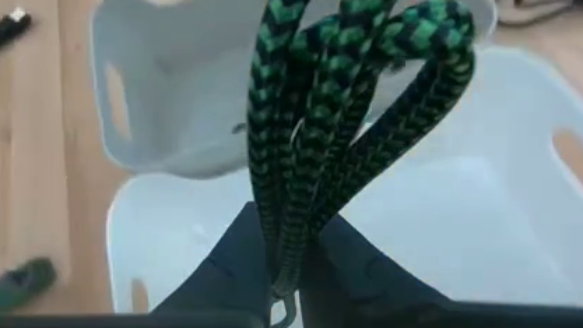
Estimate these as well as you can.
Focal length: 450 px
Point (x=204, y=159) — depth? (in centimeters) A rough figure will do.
21 centimeters
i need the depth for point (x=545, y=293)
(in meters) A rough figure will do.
0.23 meters
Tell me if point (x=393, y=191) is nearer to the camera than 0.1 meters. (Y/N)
N
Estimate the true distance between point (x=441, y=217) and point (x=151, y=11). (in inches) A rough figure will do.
8 inches
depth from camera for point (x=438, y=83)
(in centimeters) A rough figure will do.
7 centimeters
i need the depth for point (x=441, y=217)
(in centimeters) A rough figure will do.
25 centimeters
